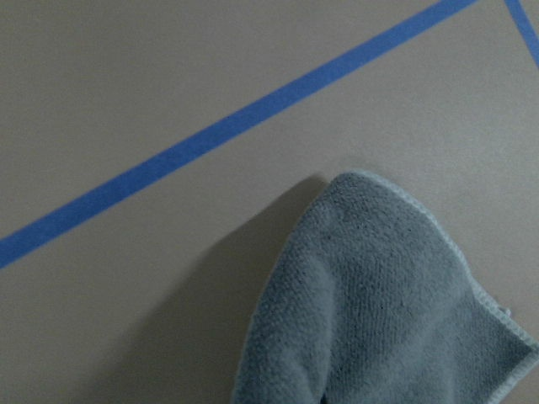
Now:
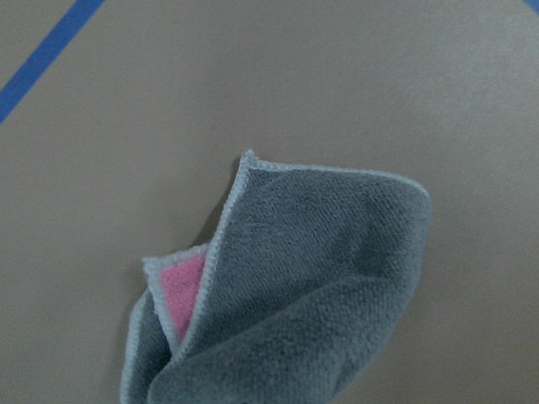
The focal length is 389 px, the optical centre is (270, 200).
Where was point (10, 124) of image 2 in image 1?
[137, 201]
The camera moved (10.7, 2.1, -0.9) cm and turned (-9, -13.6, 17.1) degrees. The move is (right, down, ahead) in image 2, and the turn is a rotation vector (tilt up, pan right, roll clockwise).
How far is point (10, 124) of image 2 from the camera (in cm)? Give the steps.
Match in image 1: (137, 201)
Lens distortion: small
With the camera's turn undone = (137, 201) rotated by (9, 13.6, -17.1) degrees = (230, 166)
Shift in x = 230 - 10 = 220 px
Pixels from centre = 230 - 270 = -40 px
Depth = (focal length * move right - pixels from centre * move ahead) / shift = (389 * 10.7 - (-40) * (-0.9)) / 220 = (4162.3 - 36) / 220 = 4126.3 / 220 = 18.8 cm
